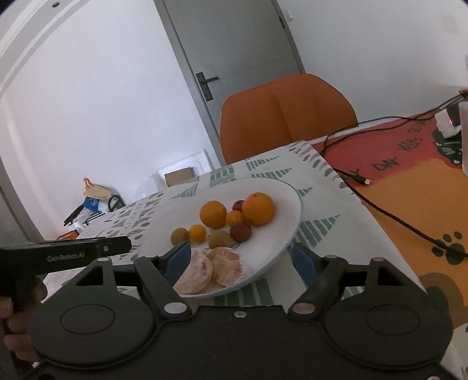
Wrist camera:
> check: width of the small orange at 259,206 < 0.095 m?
Yes
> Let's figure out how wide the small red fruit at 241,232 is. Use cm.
2.6 cm
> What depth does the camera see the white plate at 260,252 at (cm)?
22.5 cm
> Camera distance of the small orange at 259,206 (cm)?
25.6 cm
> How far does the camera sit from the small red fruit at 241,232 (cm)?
24.9 cm
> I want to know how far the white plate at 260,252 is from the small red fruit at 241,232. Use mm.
36 mm
